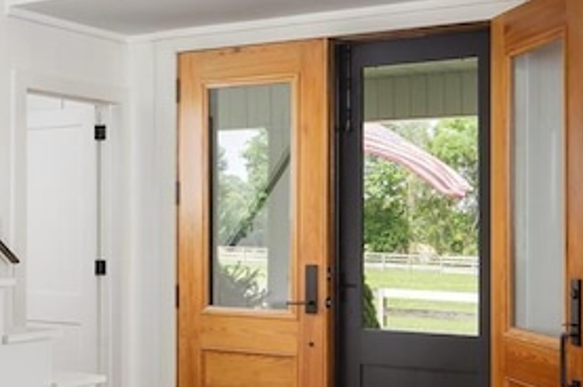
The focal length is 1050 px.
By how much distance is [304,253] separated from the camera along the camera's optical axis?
539cm

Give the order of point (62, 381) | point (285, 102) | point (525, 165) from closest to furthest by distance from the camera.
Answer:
point (62, 381)
point (525, 165)
point (285, 102)

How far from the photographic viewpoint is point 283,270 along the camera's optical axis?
5.49 m

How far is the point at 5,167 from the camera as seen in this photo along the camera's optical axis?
4.86 meters

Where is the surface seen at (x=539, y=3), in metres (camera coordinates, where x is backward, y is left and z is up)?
(-4.49, -1.01, 0.77)

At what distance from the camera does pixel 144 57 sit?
5.84 metres

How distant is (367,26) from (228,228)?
1.27 meters

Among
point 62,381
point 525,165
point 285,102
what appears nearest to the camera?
point 62,381

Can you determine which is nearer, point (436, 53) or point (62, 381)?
point (62, 381)

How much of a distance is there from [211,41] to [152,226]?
106 cm

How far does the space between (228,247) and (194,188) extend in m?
0.37

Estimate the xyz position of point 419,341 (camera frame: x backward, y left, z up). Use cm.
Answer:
(-523, -63, -73)

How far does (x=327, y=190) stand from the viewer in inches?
211

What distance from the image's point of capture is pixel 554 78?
14.7ft

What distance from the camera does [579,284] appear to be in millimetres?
4127

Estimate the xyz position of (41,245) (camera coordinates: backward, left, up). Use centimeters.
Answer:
(-588, 143, -29)

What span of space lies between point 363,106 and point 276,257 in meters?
0.89

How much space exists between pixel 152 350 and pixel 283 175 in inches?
48.1

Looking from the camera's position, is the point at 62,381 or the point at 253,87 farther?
the point at 253,87

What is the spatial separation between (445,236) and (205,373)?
1490 mm

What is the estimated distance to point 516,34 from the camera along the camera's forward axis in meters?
4.69

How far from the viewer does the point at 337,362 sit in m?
5.41
